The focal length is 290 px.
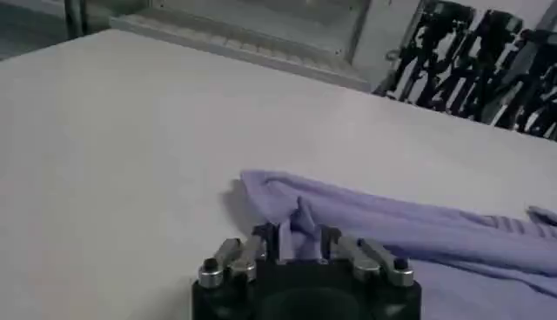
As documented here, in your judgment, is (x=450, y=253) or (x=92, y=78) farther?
(x=92, y=78)

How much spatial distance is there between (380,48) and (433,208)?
123.0 cm

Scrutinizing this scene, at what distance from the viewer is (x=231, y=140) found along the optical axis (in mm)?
343

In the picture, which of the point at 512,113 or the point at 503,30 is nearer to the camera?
the point at 503,30

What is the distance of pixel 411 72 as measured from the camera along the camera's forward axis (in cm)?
118.5

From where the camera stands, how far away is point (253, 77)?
0.556 m

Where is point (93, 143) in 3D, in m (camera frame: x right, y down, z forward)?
(-0.177, -0.019, 0.272)

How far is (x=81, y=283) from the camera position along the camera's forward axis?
0.542 ft

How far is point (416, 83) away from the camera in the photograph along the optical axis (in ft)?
3.908

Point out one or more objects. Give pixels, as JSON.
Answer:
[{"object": "fabric there", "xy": [291, 248]}]

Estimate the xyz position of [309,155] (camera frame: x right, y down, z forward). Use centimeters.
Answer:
(3.7, -1.1, 36.1)

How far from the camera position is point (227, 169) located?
0.962 ft

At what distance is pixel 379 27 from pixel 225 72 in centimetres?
102.8

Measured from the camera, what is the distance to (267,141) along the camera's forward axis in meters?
0.364

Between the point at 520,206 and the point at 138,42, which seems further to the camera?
the point at 138,42

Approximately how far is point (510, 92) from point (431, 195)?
4.642 ft

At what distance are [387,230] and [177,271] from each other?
166 millimetres

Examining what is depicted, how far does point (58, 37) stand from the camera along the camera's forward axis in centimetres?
124.3
